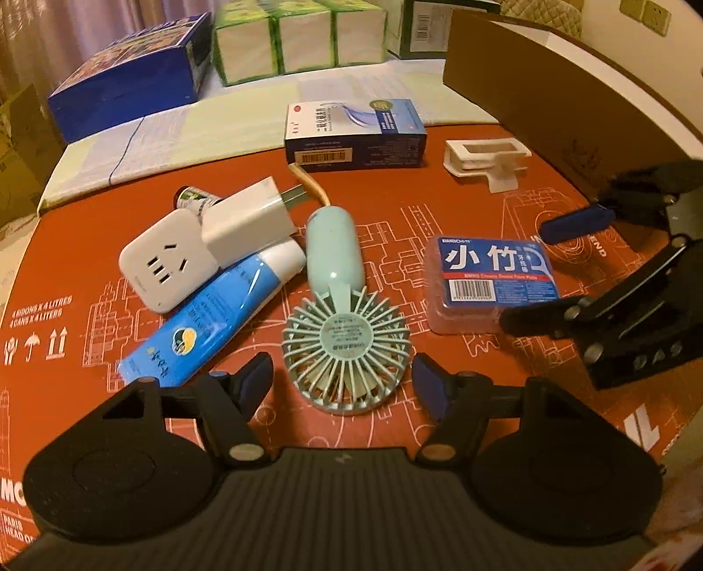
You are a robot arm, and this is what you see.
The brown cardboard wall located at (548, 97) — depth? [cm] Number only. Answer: 25.1
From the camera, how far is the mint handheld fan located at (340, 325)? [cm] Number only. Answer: 15.2
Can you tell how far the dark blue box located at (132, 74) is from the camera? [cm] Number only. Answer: 29.5
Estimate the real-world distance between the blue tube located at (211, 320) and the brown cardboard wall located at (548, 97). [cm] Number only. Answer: 36.6
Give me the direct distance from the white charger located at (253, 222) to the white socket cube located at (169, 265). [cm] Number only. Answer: 5.9
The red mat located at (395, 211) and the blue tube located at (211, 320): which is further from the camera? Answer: red mat
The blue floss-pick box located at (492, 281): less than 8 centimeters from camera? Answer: No
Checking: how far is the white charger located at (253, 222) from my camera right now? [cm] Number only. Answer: 17.5
